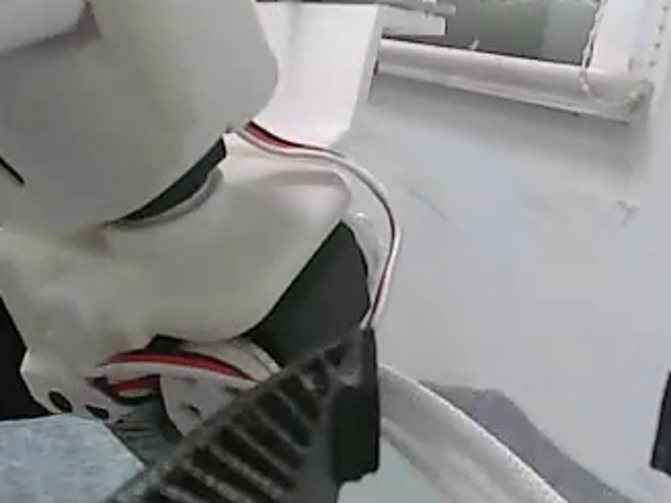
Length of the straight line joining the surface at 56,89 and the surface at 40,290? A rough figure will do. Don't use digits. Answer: five centimetres
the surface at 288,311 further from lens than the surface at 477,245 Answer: no
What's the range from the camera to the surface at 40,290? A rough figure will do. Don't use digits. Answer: nineteen centimetres
